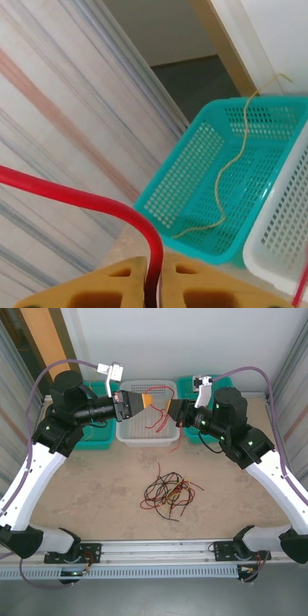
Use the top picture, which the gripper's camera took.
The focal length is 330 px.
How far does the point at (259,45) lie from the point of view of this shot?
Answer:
About 0.70 m.
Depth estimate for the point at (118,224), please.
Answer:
About 0.88 m.
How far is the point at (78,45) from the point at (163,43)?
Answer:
About 2.57 m.
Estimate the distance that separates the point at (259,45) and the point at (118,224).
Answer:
About 0.56 m.
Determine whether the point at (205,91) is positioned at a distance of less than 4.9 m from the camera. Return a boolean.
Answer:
True
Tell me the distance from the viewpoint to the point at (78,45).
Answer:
About 0.76 m.
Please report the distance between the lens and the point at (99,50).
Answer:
About 0.80 m.
